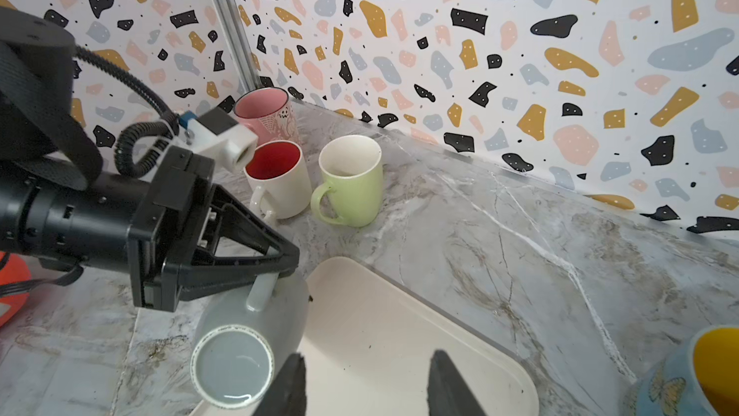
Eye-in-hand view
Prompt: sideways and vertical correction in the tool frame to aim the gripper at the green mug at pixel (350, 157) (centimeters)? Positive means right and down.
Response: [-2.8, 9.5]

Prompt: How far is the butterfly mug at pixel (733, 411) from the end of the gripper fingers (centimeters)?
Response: 35.8

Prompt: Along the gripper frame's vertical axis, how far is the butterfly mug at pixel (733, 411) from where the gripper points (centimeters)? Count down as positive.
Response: 18.5

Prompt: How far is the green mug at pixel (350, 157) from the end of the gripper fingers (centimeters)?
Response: 38.1

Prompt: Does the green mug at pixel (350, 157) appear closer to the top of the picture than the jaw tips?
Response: yes

